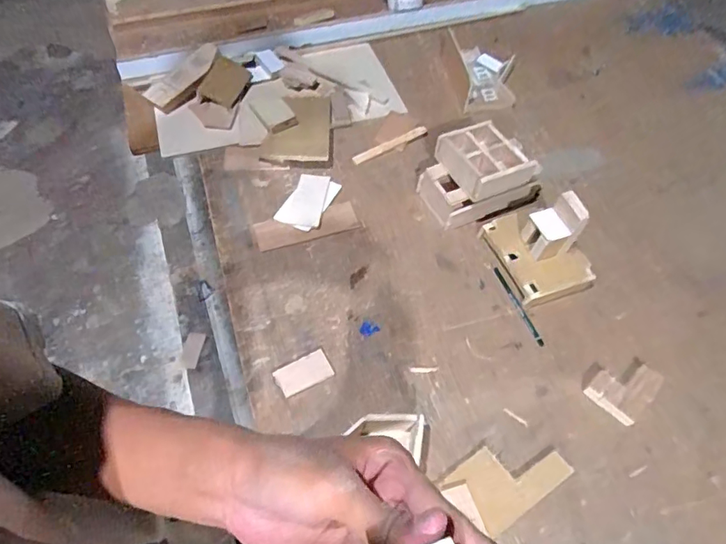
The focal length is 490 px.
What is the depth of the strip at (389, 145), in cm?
94.1
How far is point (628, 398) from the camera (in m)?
0.665
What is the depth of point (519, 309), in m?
0.750
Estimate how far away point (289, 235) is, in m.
0.846
